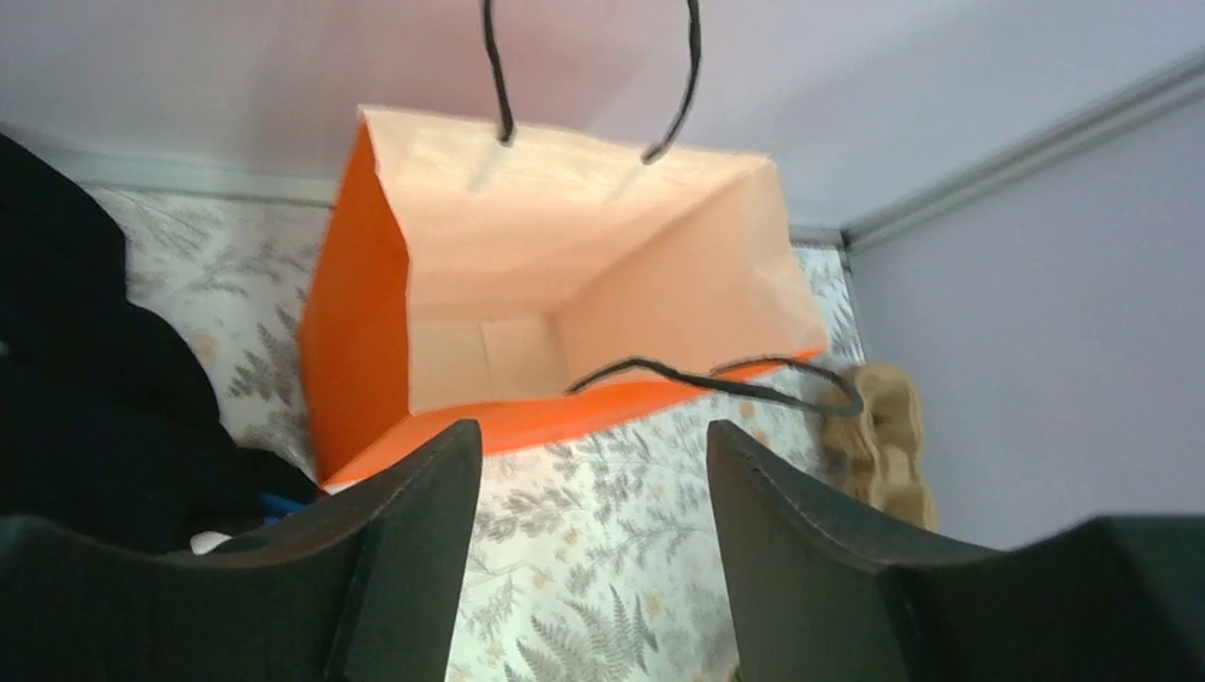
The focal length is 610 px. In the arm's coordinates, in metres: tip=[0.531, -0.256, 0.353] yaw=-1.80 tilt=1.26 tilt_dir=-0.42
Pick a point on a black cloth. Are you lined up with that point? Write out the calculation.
Black cloth: pixel (122, 462)
Where the gripper would land if it went straight down: (348, 510)
Offset right in the image ≈ -0.119 m
Offset up in the image ≈ 0.009 m
Image right, in the arm's axes = (cos(yaw), sin(yaw)) = (cos(-1.80), sin(-1.80)) = (-0.227, -0.974)
Image up, in the arm's axes = (-sin(yaw), cos(yaw)) = (0.974, -0.227)
Move = offset right × image right + offset up × image up = -0.119 × (-0.227, -0.974) + 0.009 × (0.974, -0.227) = (0.036, 0.114) m
Target = tip + move = (0.531, -0.256) + (0.036, 0.114) = (0.567, -0.142) m
Distance to move = √(0.036² + 0.114²) = 0.120 m
Lined up (within 0.02 m)? 0.120 ≥ 0.02, so no
